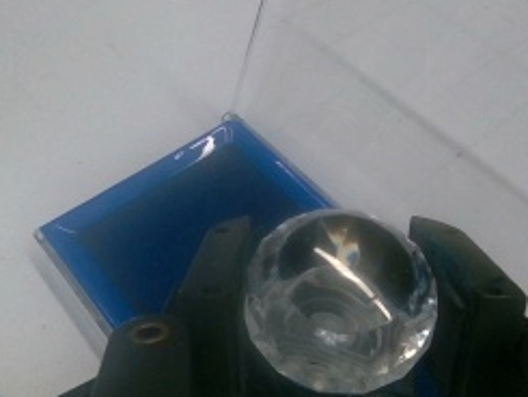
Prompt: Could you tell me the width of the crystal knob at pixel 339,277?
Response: I'd put it at 34 millimeters.

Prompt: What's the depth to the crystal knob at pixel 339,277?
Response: That's 87 millimeters.

